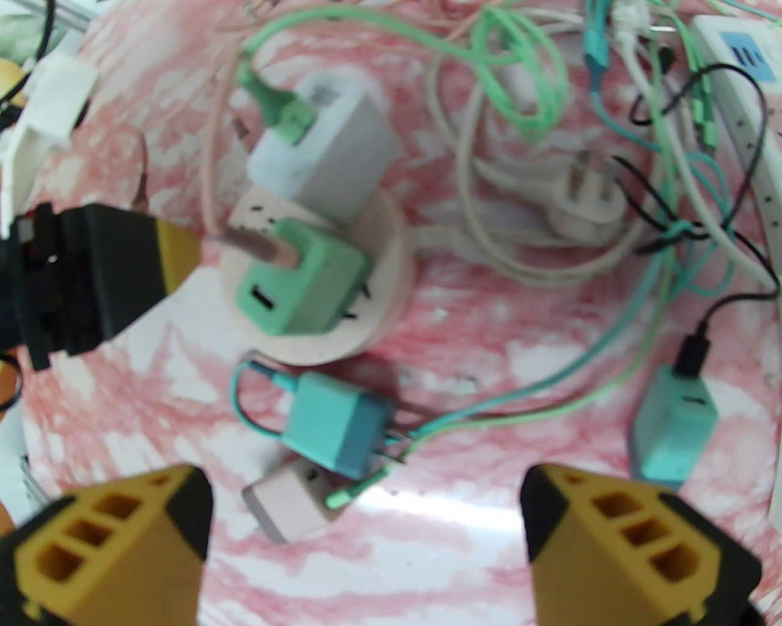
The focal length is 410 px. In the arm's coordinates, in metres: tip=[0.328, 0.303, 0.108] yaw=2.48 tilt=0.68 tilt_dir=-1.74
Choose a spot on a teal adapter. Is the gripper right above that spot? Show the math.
Teal adapter: pixel (677, 416)
Spot straight below the gripper: (450, 421)
Error right in the picture ≈ 0.098 m
Error up in the picture ≈ 0.006 m
Picture right, in the arm's axes = (cos(yaw), sin(yaw)) = (cos(2.48), sin(2.48)) = (-0.789, 0.614)
Picture up, in the arm's axes = (-sin(yaw), cos(yaw)) = (-0.614, -0.789)
Move = error right * picture right + error up * picture up = 0.098 * (-0.789, 0.614) + 0.006 * (-0.614, -0.789) = (-0.081, 0.055) m
New position = tip + move = (0.328, 0.303) + (-0.081, 0.055) = (0.247, 0.358) m
Length of the move = sqrt((-0.081)^2 + 0.055^2) = 0.098 m
Lined up (within 0.02 m)? 0.098 >= 0.02, so no
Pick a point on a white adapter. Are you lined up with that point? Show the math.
White adapter: pixel (332, 172)
Spot straight below the gripper: (450, 421)
Error right in the picture ≈ -0.029 m
Error up in the picture ≈ 0.100 m
Picture right, in the arm's axes = (cos(yaw), sin(yaw)) = (cos(2.48), sin(2.48)) = (-0.789, 0.614)
Picture up, in the arm's axes = (-sin(yaw), cos(yaw)) = (-0.614, -0.789)
Move = error right * picture right + error up * picture up = -0.029 * (-0.789, 0.614) + 0.100 * (-0.614, -0.789) = (-0.039, -0.097) m
New position = tip + move = (0.328, 0.303) + (-0.039, -0.097) = (0.289, 0.206) m
Length of the move = sqrt((-0.039)^2 + (-0.097)^2) = 0.105 m
Lined up (within 0.02 m)? 0.105 >= 0.02, so no
